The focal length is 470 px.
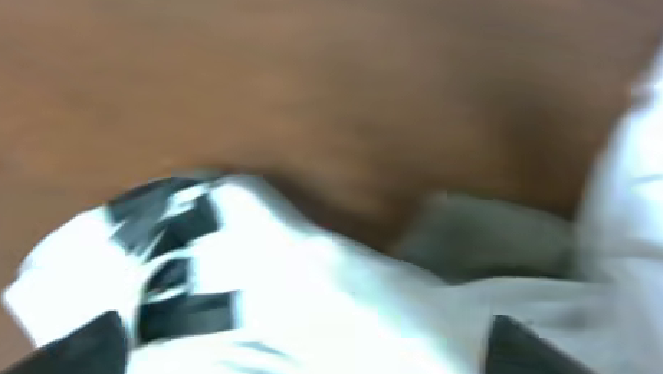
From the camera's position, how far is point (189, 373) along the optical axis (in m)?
0.249

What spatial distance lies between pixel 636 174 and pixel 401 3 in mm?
198

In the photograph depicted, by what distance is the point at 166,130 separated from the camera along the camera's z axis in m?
0.312

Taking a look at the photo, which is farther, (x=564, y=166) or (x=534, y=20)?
(x=534, y=20)

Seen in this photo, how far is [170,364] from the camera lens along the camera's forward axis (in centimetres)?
25.0

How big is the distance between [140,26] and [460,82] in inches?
9.34

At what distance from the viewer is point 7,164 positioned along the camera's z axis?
0.985 feet

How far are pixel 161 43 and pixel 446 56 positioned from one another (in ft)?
0.677

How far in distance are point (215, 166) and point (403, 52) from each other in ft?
0.511

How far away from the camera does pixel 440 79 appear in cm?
33.0

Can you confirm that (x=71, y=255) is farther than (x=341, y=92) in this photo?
No

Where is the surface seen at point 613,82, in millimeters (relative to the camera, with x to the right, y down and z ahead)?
(196, -73, 333)

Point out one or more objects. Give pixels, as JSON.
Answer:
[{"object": "white T-shirt", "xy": [324, 312]}]

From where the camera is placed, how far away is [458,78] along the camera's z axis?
0.331 meters

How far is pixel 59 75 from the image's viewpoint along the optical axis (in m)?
0.323

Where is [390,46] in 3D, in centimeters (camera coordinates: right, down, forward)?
(4.2, -10.1, 33.8)

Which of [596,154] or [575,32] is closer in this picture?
[596,154]

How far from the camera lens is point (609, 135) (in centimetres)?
32.0
